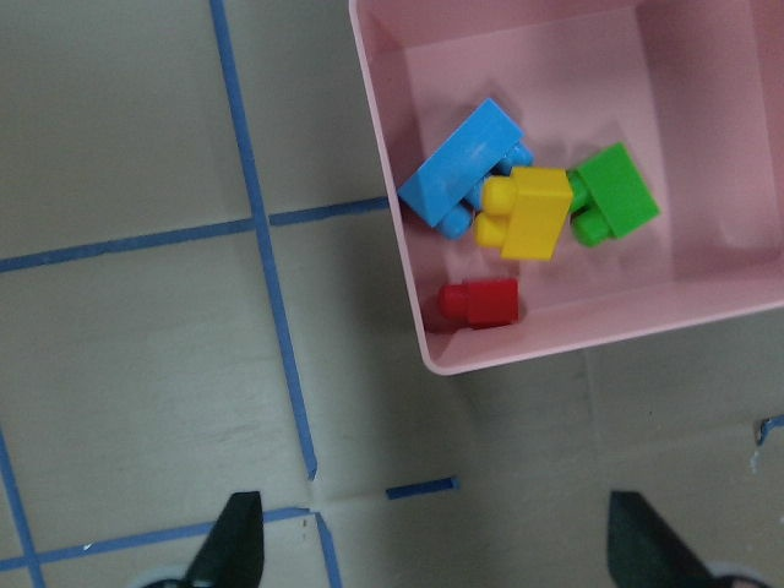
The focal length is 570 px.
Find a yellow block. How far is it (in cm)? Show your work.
Pixel: (521, 219)
Edges: (512, 258), (533, 168)
Span in the image = √((533 − 512)² + (258 − 168)²) = 92 px
Actual span ≈ 6.7 cm
Distance from the camera = focal length × actual span / span in the image = 570 × 6.7 / 92 = 41.5 cm
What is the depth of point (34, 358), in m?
0.444
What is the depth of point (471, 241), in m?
0.451
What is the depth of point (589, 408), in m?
0.472
